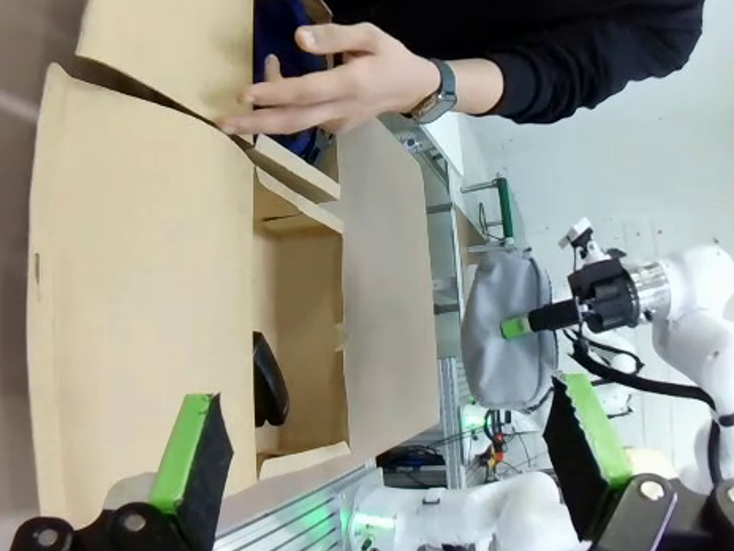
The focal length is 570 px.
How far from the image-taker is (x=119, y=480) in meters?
0.26

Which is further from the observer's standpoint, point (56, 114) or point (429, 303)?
point (429, 303)

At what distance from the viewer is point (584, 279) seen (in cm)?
70.7

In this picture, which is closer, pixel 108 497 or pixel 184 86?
pixel 108 497

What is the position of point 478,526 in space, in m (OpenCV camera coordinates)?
(0.205, 0.463, 0.978)

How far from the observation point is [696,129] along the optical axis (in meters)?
3.17

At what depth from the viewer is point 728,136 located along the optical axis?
3.08 meters

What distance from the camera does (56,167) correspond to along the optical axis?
0.26m

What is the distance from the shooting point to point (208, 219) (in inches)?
14.62

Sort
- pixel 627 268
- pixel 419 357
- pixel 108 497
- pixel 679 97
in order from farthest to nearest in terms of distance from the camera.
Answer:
pixel 679 97 > pixel 419 357 > pixel 627 268 > pixel 108 497

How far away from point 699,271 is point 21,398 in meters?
0.79

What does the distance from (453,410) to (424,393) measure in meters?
1.03

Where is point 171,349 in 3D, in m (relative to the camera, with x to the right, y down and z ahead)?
(-0.115, 0.044, 0.324)

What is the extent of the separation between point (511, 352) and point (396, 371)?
31.3 centimetres

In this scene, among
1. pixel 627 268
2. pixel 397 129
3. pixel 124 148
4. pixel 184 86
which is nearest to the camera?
pixel 124 148

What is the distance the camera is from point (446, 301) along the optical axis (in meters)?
2.27

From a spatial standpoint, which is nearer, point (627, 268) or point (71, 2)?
point (71, 2)

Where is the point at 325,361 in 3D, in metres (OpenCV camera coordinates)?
(-0.044, 0.091, 0.599)

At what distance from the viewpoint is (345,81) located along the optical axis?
0.42 metres

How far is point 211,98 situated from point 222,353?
0.18 metres

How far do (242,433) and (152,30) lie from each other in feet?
0.90

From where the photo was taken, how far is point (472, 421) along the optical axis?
2159mm

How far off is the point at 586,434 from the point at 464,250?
2197 mm
